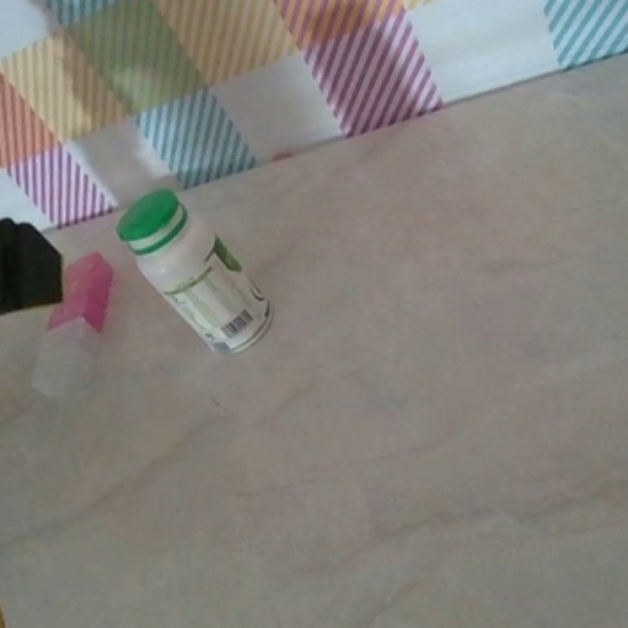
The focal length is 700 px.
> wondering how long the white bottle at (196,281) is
About 11.3 centimeters.
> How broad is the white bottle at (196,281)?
About 4.8 centimeters.
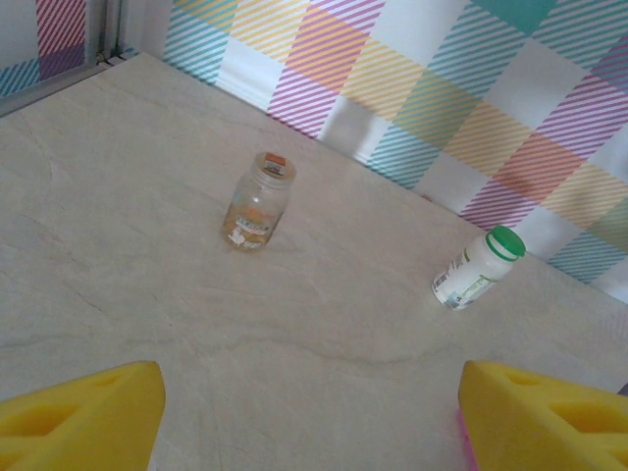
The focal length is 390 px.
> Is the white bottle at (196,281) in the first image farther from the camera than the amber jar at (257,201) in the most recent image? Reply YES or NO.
YES.
